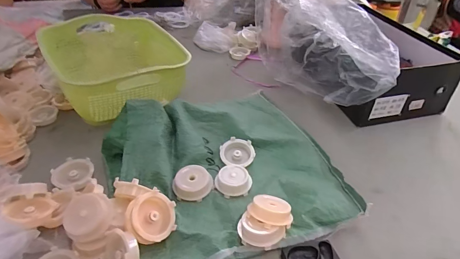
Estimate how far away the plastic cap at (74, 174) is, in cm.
46.7
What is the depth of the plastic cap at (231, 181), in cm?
45.7
